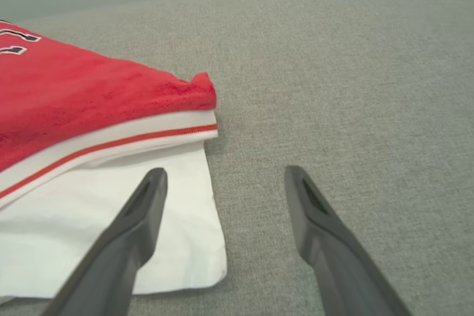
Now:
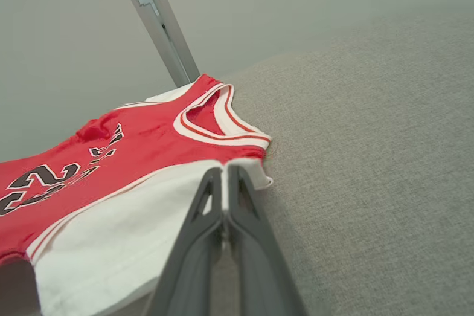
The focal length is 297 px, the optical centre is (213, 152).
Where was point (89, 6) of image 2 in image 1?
out of view
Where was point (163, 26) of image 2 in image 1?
out of view
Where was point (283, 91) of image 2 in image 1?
[263, 18]
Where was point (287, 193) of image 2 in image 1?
[244, 125]
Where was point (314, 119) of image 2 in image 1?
[290, 53]
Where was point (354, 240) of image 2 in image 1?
hidden
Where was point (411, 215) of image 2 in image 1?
[370, 170]
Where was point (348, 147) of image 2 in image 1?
[320, 90]
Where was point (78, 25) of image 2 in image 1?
out of view
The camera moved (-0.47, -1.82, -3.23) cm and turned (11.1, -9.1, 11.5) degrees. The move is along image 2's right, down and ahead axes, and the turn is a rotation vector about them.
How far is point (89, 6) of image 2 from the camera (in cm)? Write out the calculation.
Match in image 1: out of view, so can't triangulate
Depth ~ 62.7 cm
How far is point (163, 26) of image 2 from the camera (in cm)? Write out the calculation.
Match in image 1: out of view, so can't triangulate
Depth ~ 67.6 cm
